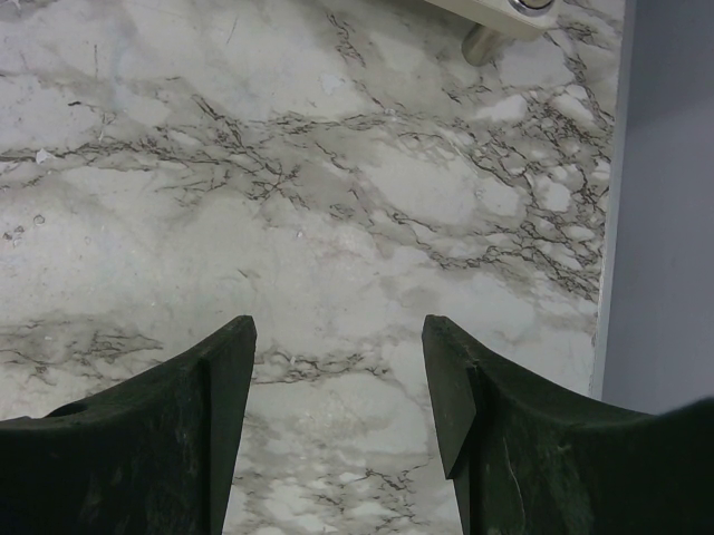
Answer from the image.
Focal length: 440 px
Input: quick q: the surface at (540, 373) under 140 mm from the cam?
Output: no
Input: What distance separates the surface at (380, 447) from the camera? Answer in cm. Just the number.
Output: 28.5
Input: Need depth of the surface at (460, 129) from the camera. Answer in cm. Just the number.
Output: 30.1
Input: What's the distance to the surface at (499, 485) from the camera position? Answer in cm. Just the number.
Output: 7.5
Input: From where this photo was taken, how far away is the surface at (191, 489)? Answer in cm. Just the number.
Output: 9.0
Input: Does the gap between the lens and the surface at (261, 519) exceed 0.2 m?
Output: yes
